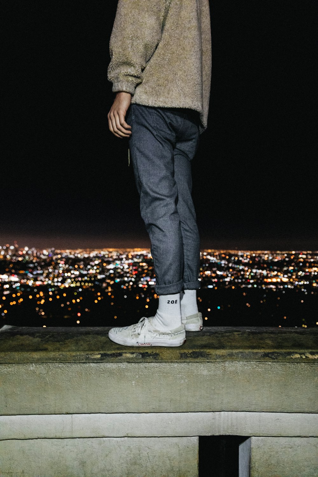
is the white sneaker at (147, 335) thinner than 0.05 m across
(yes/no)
No.
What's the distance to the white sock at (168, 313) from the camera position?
Roughly 1.30 m.
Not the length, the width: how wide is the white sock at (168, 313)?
Roughly 0.09 m.
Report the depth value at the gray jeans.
Roughly 1.31 m.
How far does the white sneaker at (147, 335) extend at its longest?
Roughly 0.28 m.
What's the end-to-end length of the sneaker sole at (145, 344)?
Roughly 0.27 m.
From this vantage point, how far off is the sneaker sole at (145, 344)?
Roughly 1.26 m.
